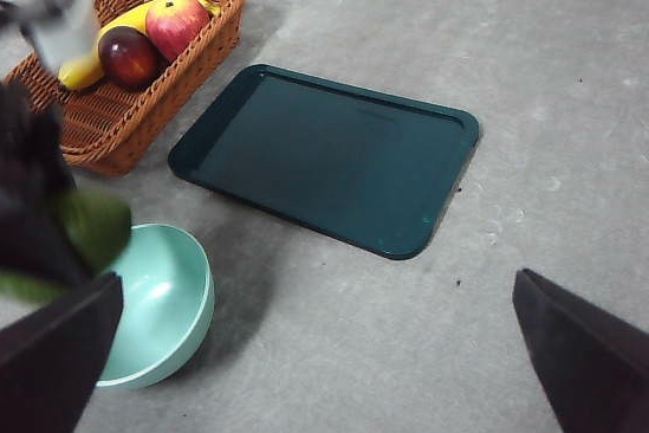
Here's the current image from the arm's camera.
<question>What's the spacing between the jaw tips and the teal bowl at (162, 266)?</question>
<answer>13.1 inches</answer>
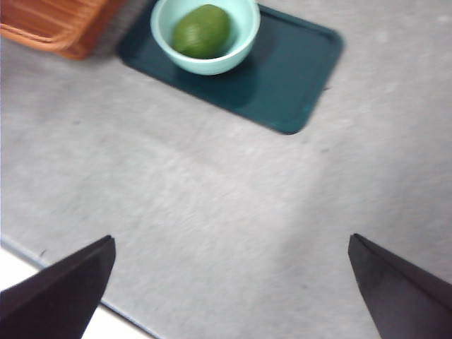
<question>What's the spacing between the jaw tips and the teal bowl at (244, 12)?</question>
<answer>13.3 inches</answer>
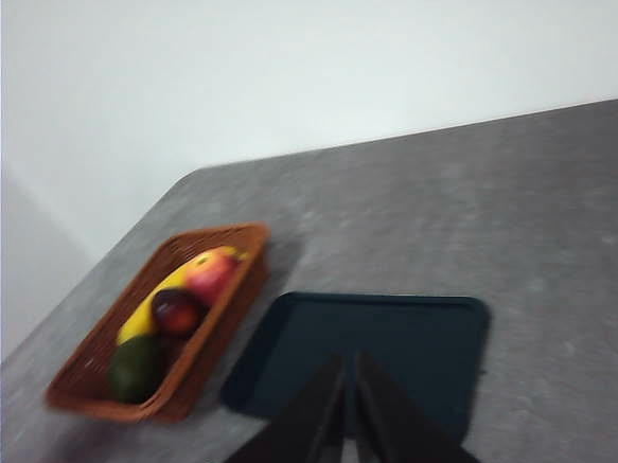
<question>What's the spacing between the jaw tips and the black tray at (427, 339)?</question>
<answer>14.2 inches</answer>
